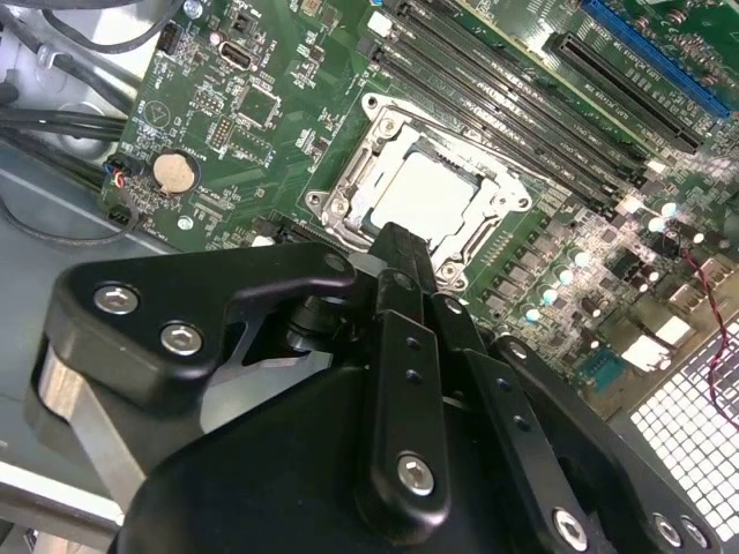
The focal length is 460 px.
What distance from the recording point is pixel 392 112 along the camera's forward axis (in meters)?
0.218

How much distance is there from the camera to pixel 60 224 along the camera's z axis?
217 millimetres

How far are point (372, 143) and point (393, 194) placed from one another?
27 mm

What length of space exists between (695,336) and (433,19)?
0.216 metres

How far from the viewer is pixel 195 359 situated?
68 millimetres

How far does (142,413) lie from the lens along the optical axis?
0.222 feet

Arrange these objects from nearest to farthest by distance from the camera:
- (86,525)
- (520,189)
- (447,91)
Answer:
(86,525), (447,91), (520,189)

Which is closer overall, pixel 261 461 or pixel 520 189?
pixel 261 461

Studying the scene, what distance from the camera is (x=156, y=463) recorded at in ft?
0.204

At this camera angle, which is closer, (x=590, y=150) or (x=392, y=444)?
(x=392, y=444)

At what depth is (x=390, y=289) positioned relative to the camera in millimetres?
119

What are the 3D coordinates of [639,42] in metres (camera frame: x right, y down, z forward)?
(0.122, -0.105, 0.204)

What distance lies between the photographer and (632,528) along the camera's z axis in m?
0.078

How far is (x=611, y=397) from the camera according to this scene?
276mm

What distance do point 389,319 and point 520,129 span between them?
16.7 cm

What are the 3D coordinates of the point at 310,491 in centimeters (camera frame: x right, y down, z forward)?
(-0.8, 2.9, 6.1)

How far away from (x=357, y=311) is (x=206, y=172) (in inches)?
6.15

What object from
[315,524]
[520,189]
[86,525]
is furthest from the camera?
[520,189]

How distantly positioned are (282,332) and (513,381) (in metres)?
0.053

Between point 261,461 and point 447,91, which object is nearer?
point 261,461

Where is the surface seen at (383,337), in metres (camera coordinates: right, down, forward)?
(0.003, 0.013, 0.091)

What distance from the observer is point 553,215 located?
24.7cm

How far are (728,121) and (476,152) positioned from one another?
12.8cm
